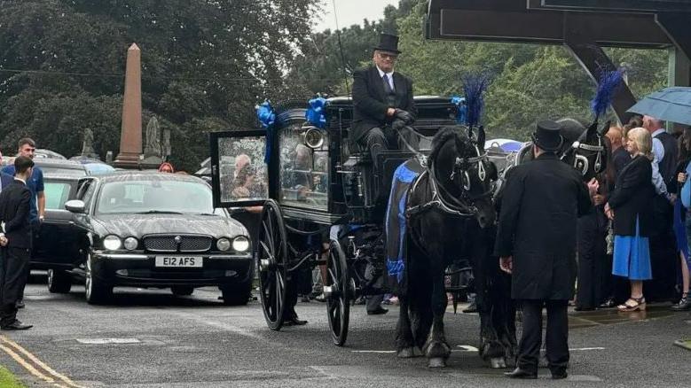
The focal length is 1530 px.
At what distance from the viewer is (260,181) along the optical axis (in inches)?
654

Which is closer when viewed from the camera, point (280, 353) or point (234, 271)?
point (280, 353)

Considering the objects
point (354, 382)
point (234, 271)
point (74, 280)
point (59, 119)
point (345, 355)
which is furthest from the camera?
point (59, 119)

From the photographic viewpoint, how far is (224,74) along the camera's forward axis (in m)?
62.6

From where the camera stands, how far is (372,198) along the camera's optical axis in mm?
13312

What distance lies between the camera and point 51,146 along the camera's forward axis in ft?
202

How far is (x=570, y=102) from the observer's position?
65500 millimetres

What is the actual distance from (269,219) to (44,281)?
9.98m

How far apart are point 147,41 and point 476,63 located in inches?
643

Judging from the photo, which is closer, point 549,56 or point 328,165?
point 328,165

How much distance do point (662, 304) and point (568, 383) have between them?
6.26 m

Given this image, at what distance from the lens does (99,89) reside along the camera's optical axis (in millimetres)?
63406

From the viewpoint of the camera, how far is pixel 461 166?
38.3ft

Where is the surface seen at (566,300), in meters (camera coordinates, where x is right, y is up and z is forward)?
(1.60, -0.77, 11.09)

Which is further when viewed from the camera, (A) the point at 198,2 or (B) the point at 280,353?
(A) the point at 198,2

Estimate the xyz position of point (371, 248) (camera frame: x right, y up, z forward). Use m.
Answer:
(0.23, -0.48, 13.48)

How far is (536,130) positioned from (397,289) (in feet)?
6.00

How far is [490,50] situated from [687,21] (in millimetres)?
51590

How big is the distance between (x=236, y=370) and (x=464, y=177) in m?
2.25

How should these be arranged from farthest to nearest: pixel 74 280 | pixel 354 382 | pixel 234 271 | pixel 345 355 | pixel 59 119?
pixel 59 119
pixel 74 280
pixel 234 271
pixel 345 355
pixel 354 382

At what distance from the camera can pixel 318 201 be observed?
49.0 ft

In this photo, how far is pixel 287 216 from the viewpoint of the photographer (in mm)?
15734

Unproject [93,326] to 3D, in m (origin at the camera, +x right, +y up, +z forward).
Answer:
(-2.47, -1.30, 15.02)
